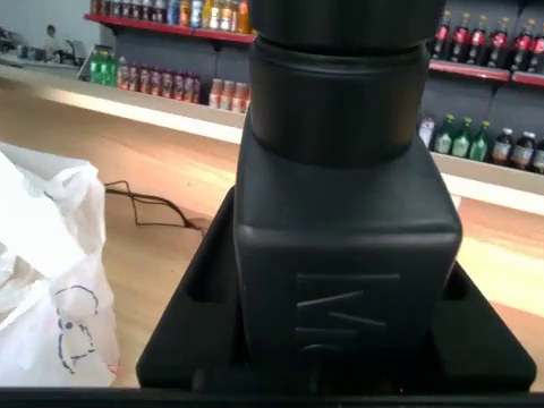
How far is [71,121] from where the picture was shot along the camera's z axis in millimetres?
654

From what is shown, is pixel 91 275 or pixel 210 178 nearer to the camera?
pixel 91 275

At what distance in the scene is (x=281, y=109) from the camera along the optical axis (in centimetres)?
6.5

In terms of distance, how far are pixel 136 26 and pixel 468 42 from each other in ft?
5.411

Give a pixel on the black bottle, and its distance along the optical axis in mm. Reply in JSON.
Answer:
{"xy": [502, 149], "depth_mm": 1564}

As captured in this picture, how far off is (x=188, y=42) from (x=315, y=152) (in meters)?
2.233

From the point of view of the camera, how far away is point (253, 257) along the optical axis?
0.198ft

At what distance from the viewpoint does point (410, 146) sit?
73 mm

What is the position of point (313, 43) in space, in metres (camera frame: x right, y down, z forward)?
(0.006, -0.025, 0.057)

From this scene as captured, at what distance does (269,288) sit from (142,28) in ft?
7.852

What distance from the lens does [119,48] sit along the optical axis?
2.211 m

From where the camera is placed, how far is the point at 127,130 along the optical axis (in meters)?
0.608

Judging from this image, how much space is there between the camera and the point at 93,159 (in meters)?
0.664

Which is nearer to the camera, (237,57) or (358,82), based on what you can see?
(358,82)

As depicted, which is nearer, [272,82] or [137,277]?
[272,82]

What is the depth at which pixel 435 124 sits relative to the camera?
72.92 inches

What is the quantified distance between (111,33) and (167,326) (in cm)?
251.9

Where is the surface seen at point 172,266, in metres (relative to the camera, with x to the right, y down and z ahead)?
(-0.126, 0.080, 0.475)
